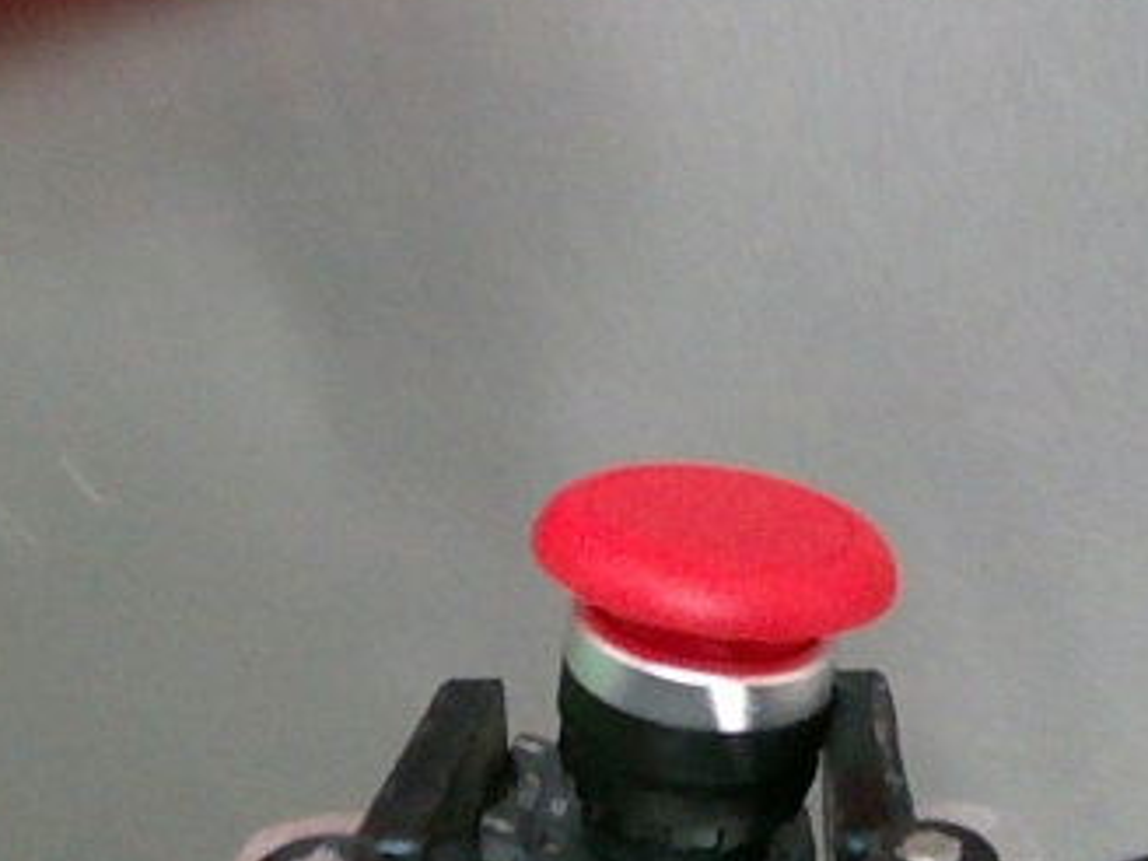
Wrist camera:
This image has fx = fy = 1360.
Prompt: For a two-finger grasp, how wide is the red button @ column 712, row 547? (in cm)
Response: Just about 4 centimetres.

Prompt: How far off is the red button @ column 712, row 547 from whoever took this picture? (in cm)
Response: Around 14 centimetres.

